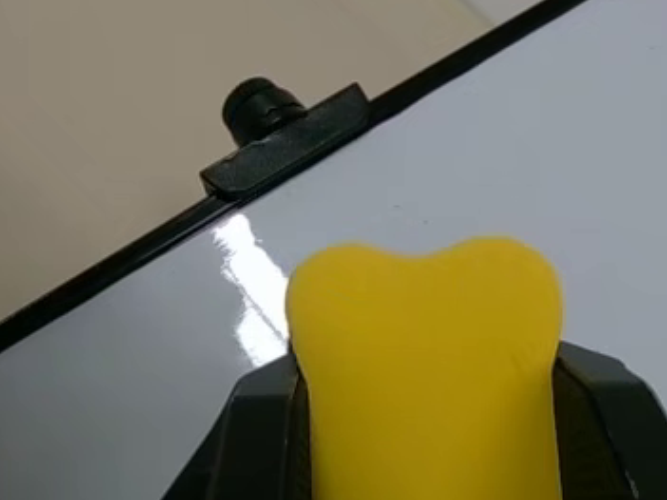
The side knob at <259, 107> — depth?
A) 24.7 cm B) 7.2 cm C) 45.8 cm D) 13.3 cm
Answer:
D) 13.3 cm
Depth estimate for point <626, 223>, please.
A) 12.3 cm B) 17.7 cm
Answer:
A) 12.3 cm
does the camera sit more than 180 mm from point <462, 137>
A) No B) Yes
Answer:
A) No
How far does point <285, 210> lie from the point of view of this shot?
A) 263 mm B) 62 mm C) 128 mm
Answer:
C) 128 mm
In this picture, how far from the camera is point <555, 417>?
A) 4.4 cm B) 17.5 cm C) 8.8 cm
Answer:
C) 8.8 cm
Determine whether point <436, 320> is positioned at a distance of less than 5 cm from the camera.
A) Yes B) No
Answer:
B) No
